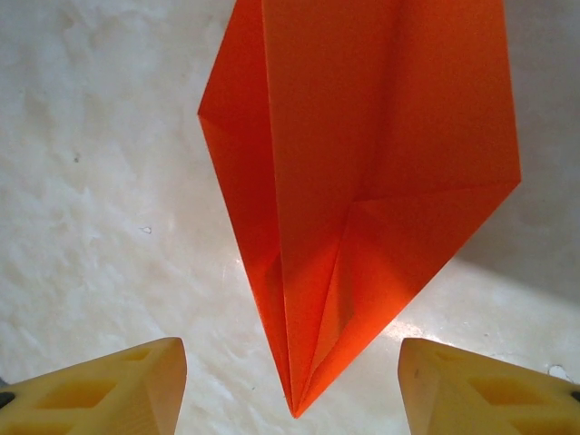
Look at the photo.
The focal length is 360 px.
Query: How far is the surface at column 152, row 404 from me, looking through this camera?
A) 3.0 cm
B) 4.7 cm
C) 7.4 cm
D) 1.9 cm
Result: C
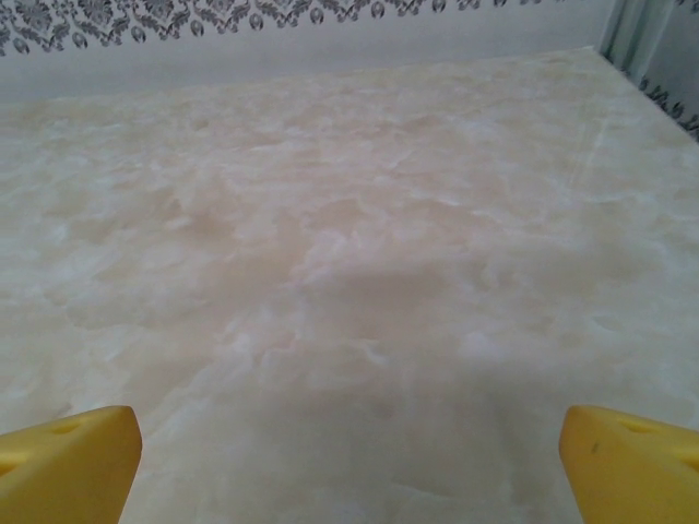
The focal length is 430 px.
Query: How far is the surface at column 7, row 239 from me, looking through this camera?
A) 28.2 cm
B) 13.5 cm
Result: A
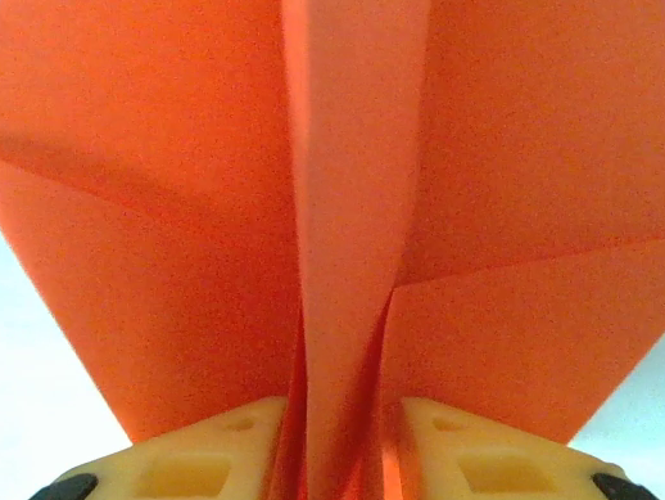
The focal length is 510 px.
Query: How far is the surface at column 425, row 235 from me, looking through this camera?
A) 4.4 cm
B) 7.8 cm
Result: B
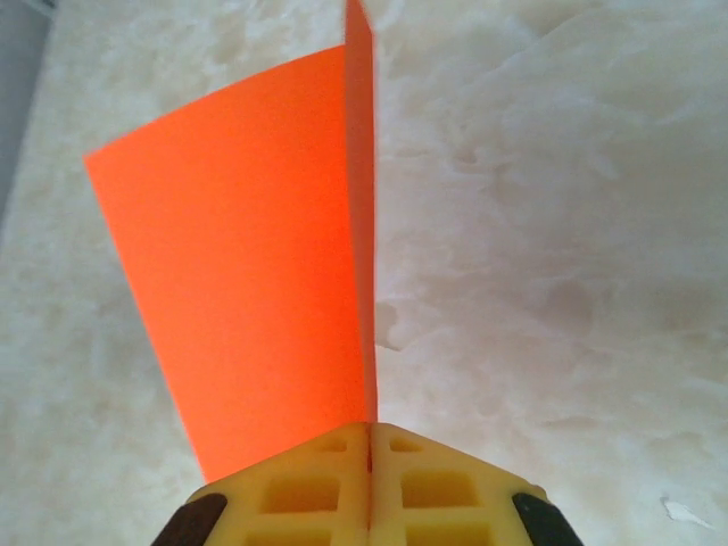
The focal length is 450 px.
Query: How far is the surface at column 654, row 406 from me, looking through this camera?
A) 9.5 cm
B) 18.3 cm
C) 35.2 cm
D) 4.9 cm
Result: B
